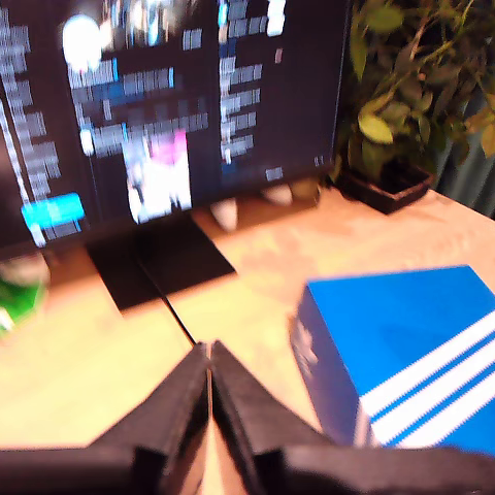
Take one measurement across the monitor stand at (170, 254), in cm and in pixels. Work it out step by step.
True size ≈ 18.1 cm
Edge pixels: (102, 278), (211, 241)
Size in pixels = sqrt((211 - 102)^2 + (278 - 241)^2) = 115 px
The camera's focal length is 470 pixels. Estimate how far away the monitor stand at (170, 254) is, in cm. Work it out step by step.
Distance = focal length * true size / size in pixels = 470 * 18.1 / 115 = 74.0 cm
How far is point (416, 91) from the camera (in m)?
0.69
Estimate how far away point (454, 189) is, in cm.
102.0
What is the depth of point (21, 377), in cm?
54.4
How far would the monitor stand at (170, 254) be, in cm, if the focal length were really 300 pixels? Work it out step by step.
Distance = focal length * true size / size in pixels = 300 * 18.1 / 115 = 47.2 cm
